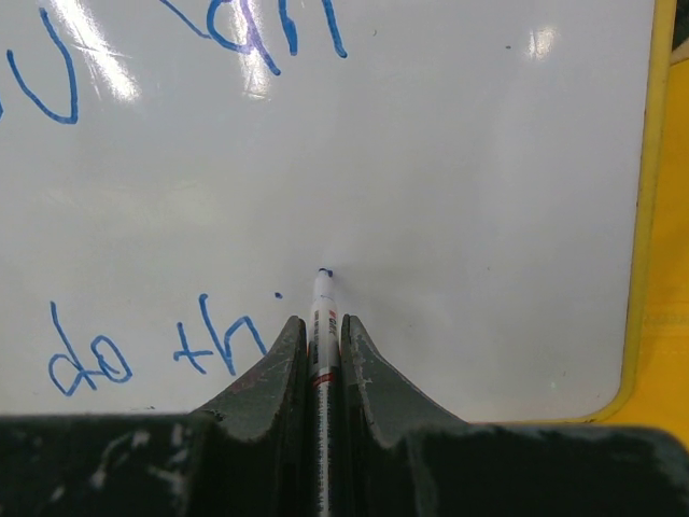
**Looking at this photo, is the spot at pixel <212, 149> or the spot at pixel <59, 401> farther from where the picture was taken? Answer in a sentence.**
Of the spot at pixel <212, 149> and the spot at pixel <59, 401>, the one farther from the camera is the spot at pixel <59, 401>.

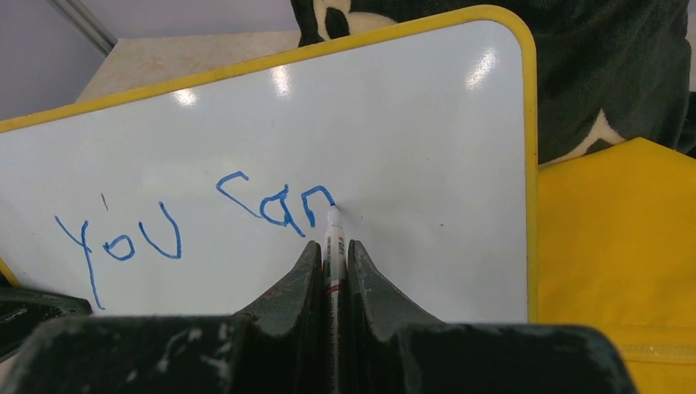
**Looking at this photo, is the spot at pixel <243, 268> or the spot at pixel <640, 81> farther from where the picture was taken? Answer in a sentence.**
Of the spot at pixel <243, 268> and the spot at pixel <640, 81>, the one farther from the camera is the spot at pixel <640, 81>.

